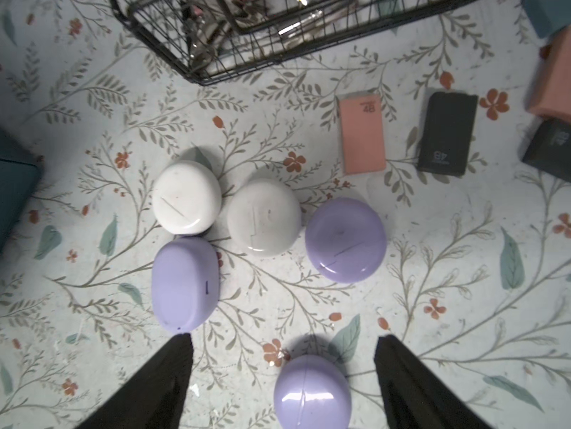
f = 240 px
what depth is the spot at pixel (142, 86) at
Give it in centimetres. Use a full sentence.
The image puts the spot at pixel (142, 86) at a depth of 18.7 centimeters.
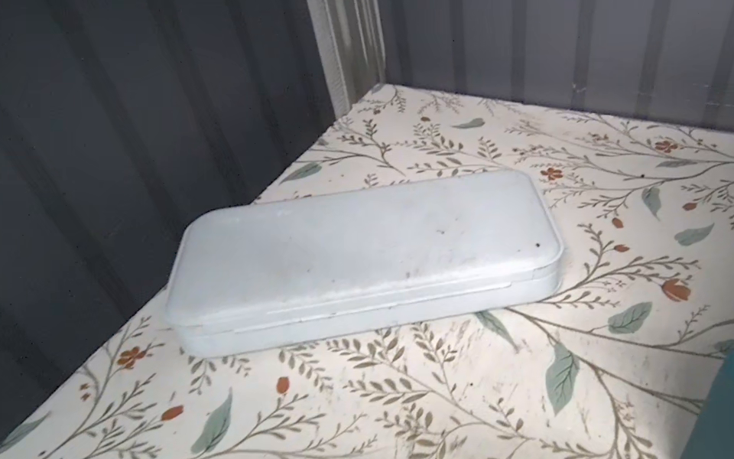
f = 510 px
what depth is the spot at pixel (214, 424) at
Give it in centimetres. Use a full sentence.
The image puts the spot at pixel (214, 424) at a depth of 25.4 centimeters.
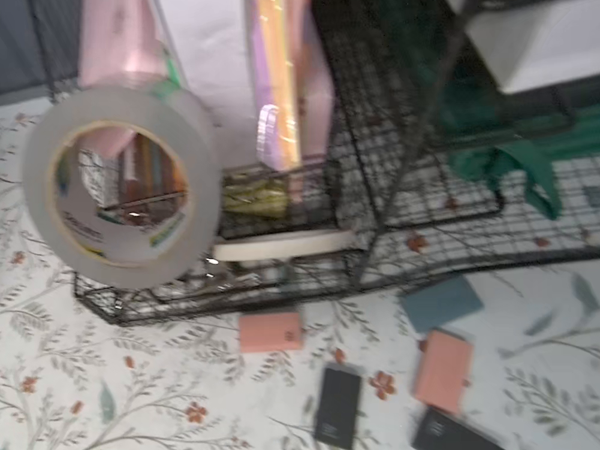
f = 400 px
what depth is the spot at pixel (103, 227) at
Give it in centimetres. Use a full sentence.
The image puts the spot at pixel (103, 227) at a depth of 23.9 centimeters.
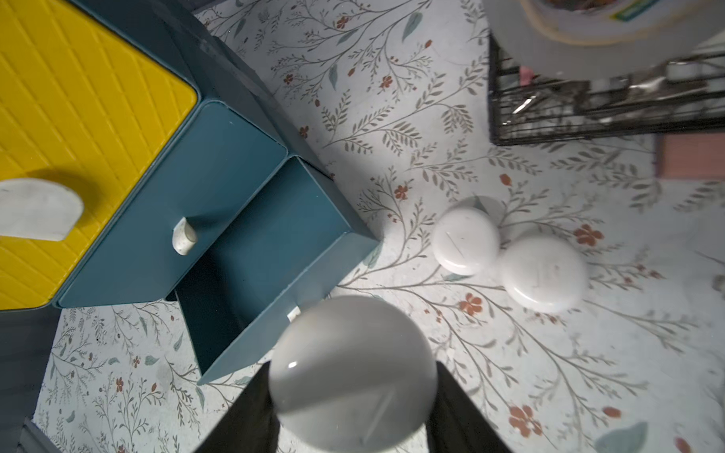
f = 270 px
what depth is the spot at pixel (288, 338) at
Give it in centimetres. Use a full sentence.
The image puts the spot at pixel (288, 338) at a depth of 8.1 centimeters.
